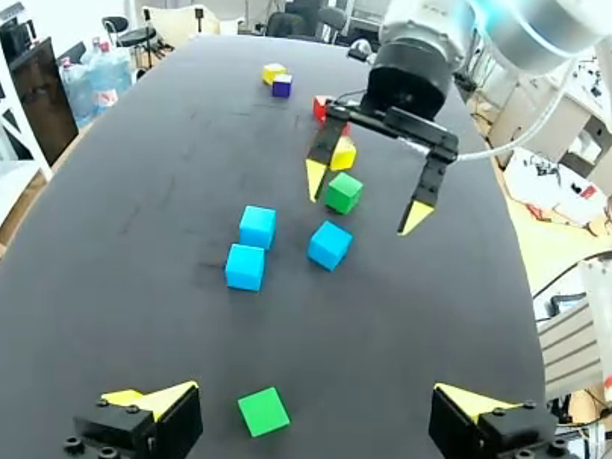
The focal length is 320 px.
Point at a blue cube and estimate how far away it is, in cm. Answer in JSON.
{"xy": [332, 241], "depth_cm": 30.4}
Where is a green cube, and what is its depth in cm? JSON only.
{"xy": [264, 412], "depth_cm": 21.8}
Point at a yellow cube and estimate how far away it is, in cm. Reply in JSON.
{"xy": [346, 152], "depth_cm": 37.8}
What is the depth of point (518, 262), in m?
0.370
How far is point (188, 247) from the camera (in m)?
0.313
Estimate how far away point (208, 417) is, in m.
0.235
